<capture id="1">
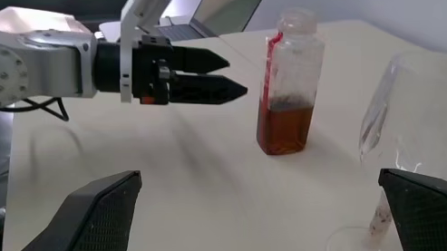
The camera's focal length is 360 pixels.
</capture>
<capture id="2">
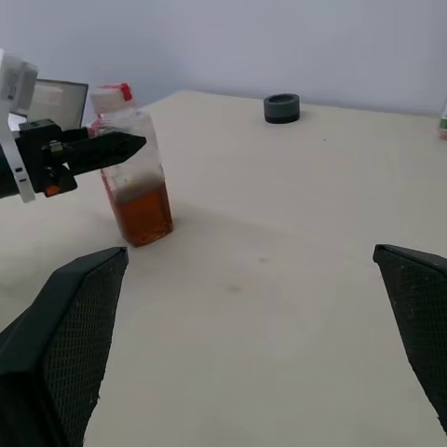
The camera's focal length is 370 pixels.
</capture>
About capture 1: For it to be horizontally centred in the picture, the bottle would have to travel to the left.
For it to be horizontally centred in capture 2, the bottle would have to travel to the right.
